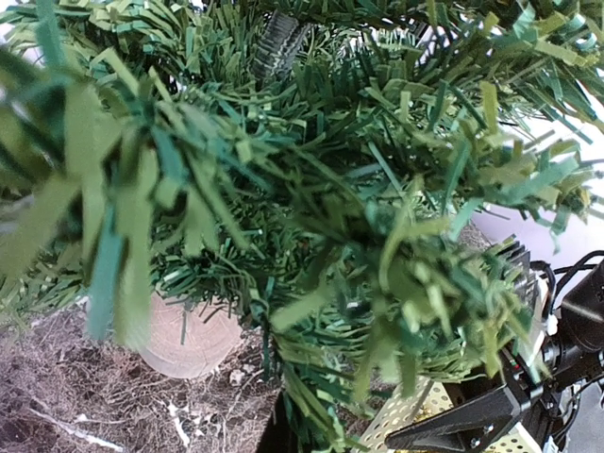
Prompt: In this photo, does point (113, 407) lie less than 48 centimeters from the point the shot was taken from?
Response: yep

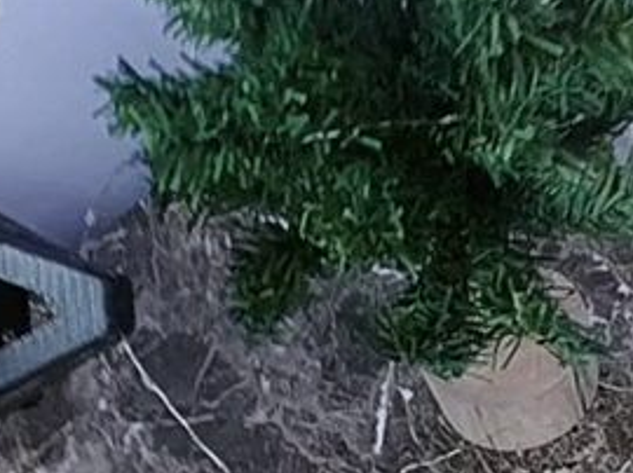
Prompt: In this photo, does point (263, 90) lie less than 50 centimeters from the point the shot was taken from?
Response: yep

